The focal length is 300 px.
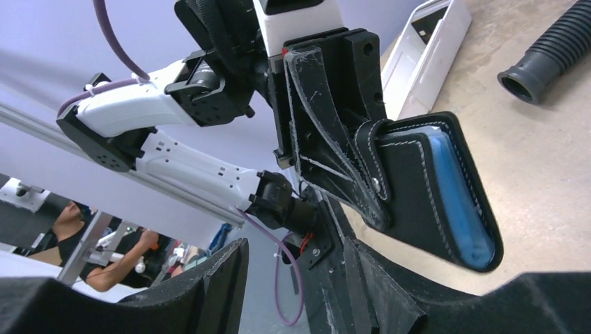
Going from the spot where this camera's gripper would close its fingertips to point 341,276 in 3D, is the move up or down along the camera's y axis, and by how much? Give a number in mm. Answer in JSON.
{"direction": "down", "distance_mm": 141}

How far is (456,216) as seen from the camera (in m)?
0.133

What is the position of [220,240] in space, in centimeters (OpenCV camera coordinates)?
(-28.0, 24.0, 104.9)

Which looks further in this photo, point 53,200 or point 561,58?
point 53,200

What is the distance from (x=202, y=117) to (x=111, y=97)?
13.8cm

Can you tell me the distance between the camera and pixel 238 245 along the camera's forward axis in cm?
12.7

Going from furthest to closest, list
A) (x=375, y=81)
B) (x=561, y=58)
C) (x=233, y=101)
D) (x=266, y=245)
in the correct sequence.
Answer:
(x=266, y=245), (x=561, y=58), (x=233, y=101), (x=375, y=81)

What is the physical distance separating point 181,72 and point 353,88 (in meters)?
0.211

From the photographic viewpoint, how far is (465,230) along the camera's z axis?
0.133 metres

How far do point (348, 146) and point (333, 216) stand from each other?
0.392 meters

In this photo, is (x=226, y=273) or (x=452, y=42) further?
(x=452, y=42)

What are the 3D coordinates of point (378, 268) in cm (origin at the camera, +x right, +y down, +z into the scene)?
(2.4, 3.1, 9.5)

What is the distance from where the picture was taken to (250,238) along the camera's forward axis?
84.4 centimetres

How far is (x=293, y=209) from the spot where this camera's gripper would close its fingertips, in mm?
424

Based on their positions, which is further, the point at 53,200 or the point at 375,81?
the point at 53,200

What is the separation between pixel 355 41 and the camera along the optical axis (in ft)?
0.621

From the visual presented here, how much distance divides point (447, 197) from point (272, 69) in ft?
0.420

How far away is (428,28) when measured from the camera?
54.5 cm

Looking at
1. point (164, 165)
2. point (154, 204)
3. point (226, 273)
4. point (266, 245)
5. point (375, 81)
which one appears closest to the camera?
point (226, 273)

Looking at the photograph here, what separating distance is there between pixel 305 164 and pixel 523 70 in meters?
0.285

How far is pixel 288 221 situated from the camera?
56.7 centimetres

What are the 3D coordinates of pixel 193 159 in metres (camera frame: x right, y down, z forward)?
(-0.178, -0.019, 0.500)

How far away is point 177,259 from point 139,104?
135.9 cm

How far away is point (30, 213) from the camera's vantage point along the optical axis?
103.1cm

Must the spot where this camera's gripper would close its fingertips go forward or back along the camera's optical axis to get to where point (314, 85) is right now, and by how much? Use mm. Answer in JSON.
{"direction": "forward", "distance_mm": 37}

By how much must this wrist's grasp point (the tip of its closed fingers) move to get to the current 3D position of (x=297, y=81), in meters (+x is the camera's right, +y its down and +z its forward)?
(0.000, -0.080, 0.034)

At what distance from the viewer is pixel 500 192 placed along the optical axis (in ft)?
1.116
